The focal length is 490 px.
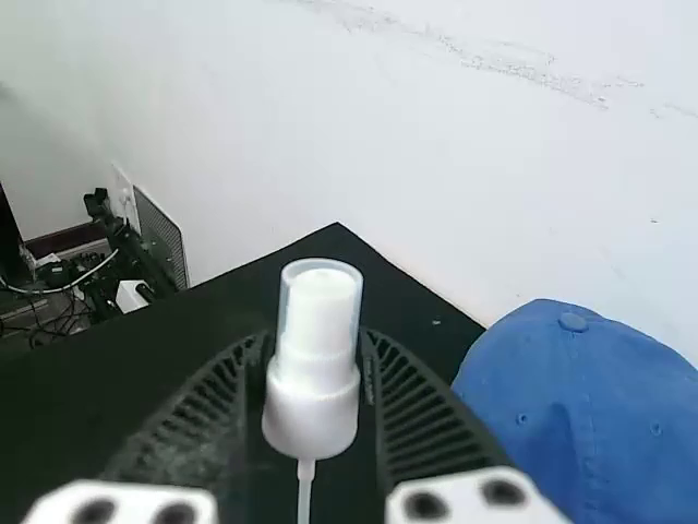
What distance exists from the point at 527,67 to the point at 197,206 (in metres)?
0.701

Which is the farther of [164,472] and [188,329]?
[188,329]

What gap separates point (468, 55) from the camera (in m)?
0.395

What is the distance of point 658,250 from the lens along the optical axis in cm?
33.2

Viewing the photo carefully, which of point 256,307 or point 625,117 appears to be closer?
point 625,117

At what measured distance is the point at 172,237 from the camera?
109.1cm

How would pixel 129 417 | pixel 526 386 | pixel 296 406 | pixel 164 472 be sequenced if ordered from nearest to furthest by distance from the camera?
pixel 164 472, pixel 296 406, pixel 526 386, pixel 129 417

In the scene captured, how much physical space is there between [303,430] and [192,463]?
0.123ft

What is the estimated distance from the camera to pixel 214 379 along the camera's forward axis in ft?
0.340

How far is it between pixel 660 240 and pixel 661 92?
9.5cm

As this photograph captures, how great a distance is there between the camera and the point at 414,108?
453mm

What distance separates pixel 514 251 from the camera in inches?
16.51

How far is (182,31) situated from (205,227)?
1.116 feet

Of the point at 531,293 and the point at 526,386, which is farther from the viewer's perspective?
the point at 531,293

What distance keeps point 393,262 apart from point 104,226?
1140 millimetres

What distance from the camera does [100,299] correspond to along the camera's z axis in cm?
130.8

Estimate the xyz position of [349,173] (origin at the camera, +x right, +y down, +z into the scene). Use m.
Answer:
(0.008, -0.093, 0.553)

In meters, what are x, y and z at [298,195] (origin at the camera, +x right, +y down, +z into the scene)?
(-0.058, -0.079, 0.648)

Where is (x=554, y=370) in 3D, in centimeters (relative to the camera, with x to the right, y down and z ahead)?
(11.7, 6.3, 27.4)

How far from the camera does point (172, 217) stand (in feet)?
3.471

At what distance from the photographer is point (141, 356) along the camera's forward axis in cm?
39.9

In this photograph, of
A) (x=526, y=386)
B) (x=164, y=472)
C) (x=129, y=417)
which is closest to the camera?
(x=164, y=472)

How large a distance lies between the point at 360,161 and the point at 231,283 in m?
0.189
